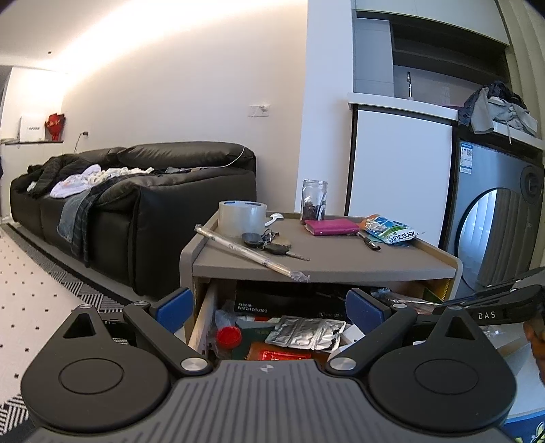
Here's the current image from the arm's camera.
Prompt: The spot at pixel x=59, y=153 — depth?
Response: 276.8 centimetres

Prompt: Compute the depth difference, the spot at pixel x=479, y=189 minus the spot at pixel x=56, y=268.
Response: -25.6 centimetres

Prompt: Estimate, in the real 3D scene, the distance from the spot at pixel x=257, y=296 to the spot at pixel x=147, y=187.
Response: 67.1 centimetres

